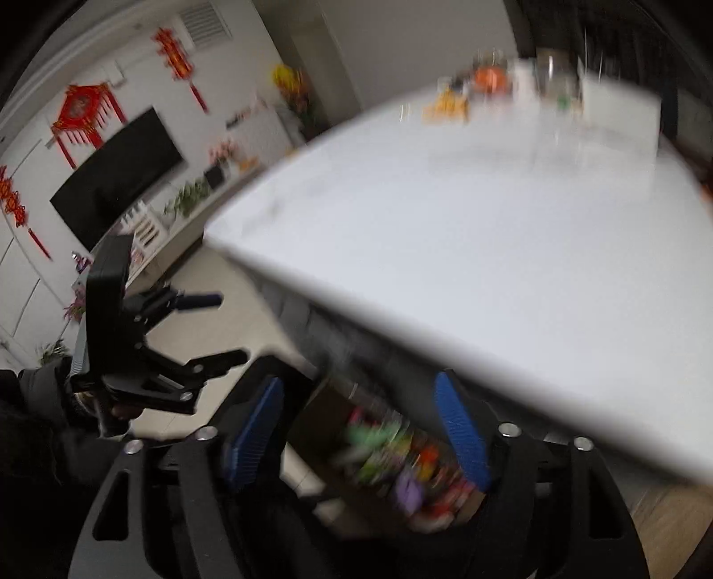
If I'm looking through this camera, how far away is the spot at pixel 415,237? Answer: It's about 9 inches away.
If I'm looking through this camera, how far away is the spot at pixel 307,205? Answer: It's about 13 inches away.
If I'm looking through this camera, how far away is the spot at pixel 412,266? Answer: It's about 8 inches away.
If I'm looking through this camera, how far away is the spot at pixel 447,157? Answer: It's about 12 inches away.
If I'm looking through this camera, how far away is the spot at pixel 190,258? Answer: It's about 88 inches away.
If I'm looking through this camera, how far away is the spot at pixel 393,96? Answer: It's about 114 inches away.
Measure the straight-line distance from the spot at pixel 447,157 to the spot at pixel 190,258. Answer: approx 102 inches
Camera distance of the spot at pixel 231,302? Answer: Roughly 62 inches from the viewpoint.
